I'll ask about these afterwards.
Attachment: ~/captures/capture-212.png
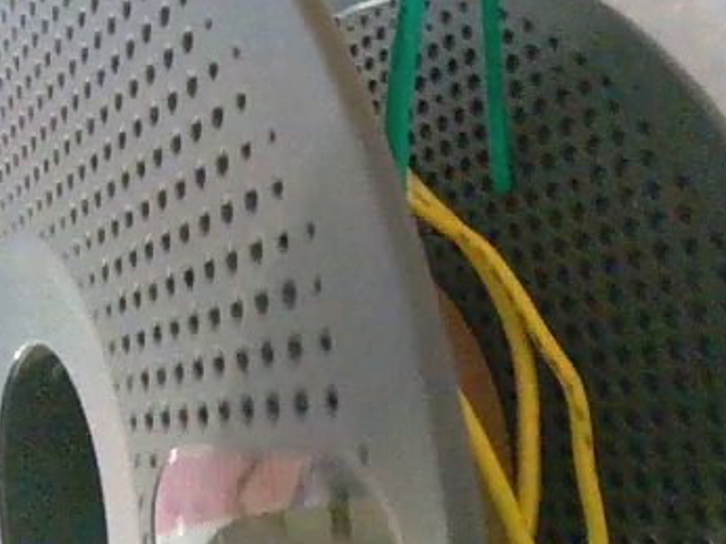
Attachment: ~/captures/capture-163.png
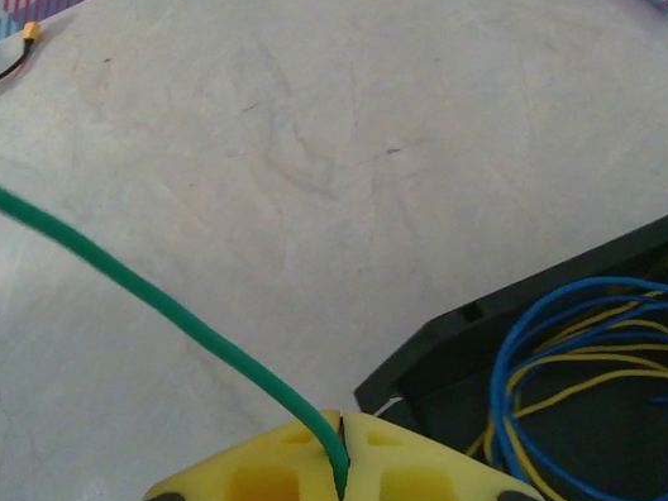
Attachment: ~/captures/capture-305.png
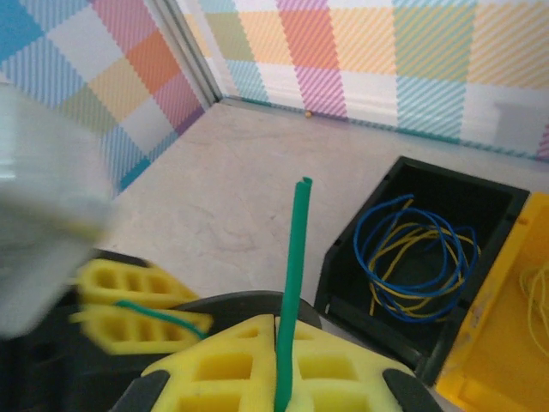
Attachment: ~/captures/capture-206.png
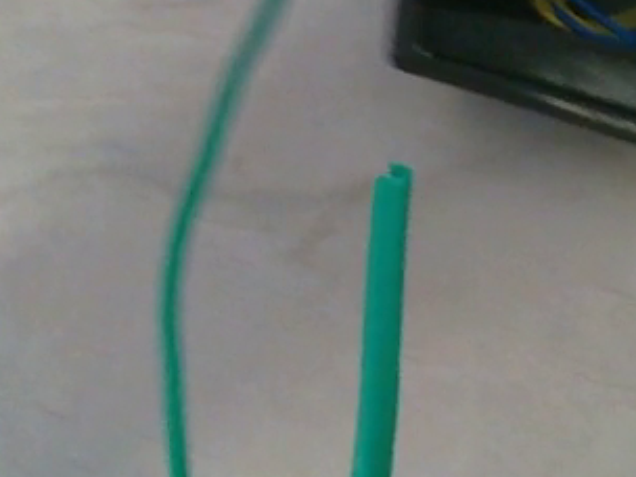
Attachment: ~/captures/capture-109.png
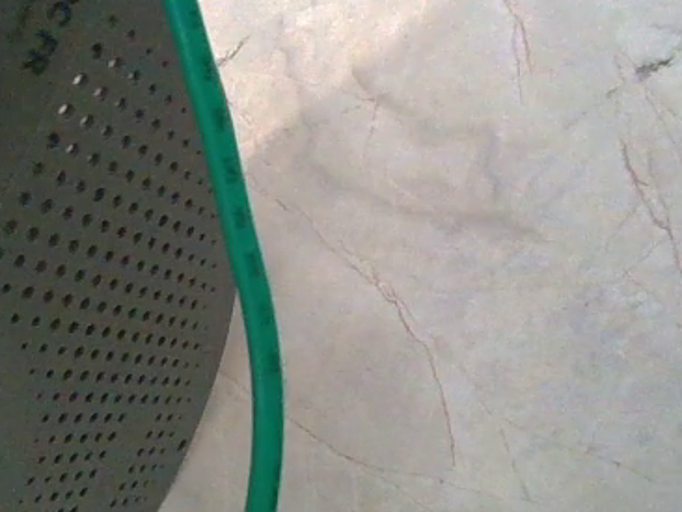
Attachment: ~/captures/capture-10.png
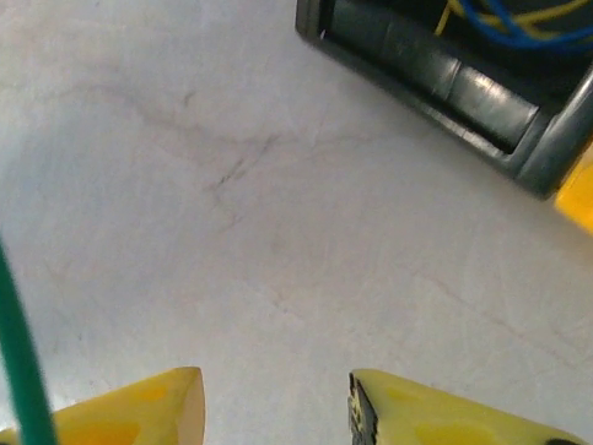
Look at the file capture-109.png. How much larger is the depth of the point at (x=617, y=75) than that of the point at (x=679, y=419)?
0.031 m
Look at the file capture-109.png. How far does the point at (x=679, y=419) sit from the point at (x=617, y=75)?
0.084 m
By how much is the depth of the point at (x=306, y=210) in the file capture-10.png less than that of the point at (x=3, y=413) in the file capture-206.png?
0.116 m
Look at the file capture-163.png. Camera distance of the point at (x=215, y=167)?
0.344 m
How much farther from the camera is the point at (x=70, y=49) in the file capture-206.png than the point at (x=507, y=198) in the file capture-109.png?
0.253 m
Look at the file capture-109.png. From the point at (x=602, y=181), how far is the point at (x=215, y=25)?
0.124 m
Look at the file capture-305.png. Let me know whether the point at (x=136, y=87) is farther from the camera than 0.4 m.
yes
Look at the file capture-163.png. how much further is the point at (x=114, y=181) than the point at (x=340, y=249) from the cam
0.058 m
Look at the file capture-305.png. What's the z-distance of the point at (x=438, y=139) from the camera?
0.479 m
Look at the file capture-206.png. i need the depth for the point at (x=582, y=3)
0.303 m
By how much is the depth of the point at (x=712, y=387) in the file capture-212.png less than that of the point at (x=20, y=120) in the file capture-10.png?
0.211 m
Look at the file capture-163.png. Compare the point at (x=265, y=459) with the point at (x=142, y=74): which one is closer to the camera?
the point at (x=265, y=459)
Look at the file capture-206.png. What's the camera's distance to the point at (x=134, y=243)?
0.353 m
